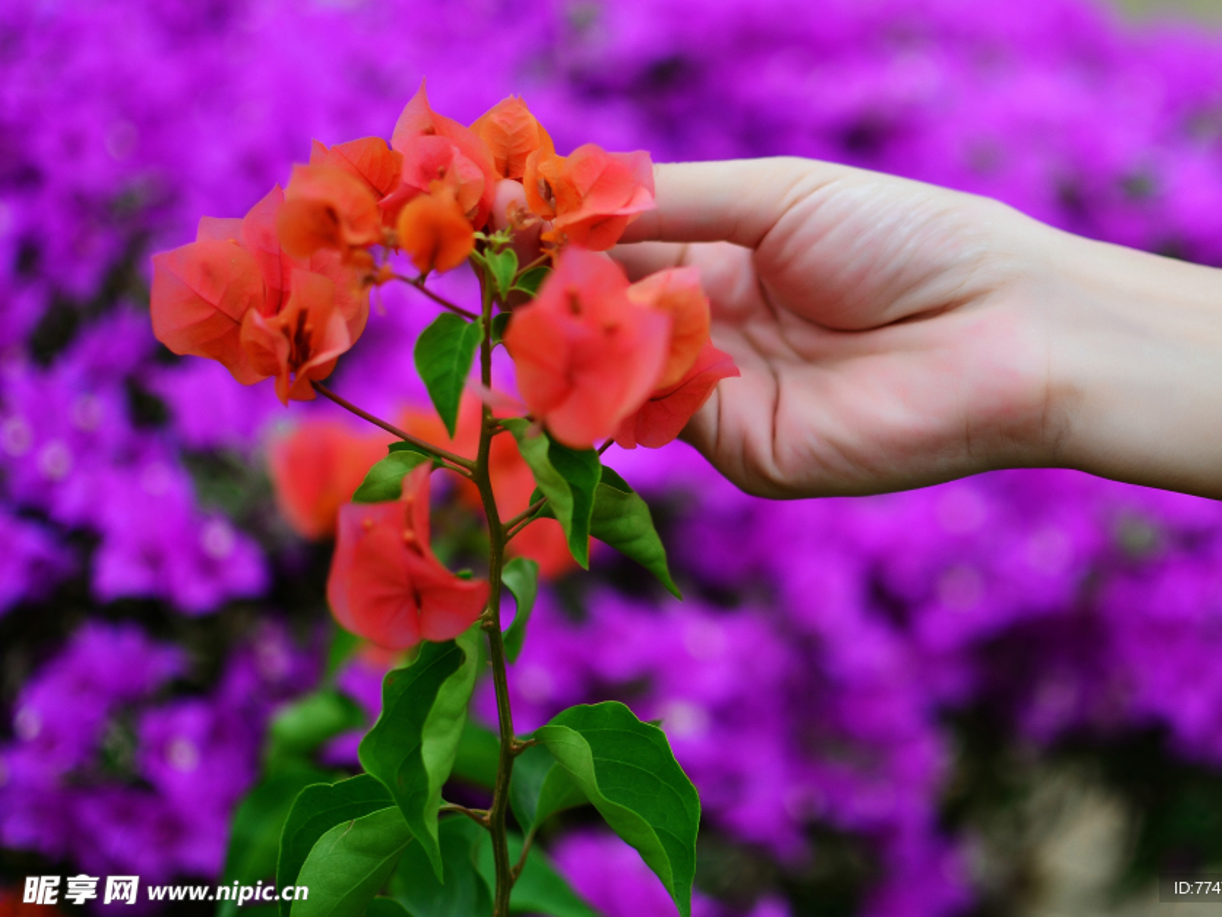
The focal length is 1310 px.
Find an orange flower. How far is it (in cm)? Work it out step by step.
Location: (241, 288)
Endpoints: (151, 303), (364, 272)
Apparent span = √((364 − 151)² + (303 − 272)²) = 215 px
True span ≈ 4.0 cm
Distance from the camera = focal length × true span / apparent span = 1310 × 4.0 / 215 = 24.4 cm
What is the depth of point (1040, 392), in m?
0.358
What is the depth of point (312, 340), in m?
0.234
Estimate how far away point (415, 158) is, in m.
0.241
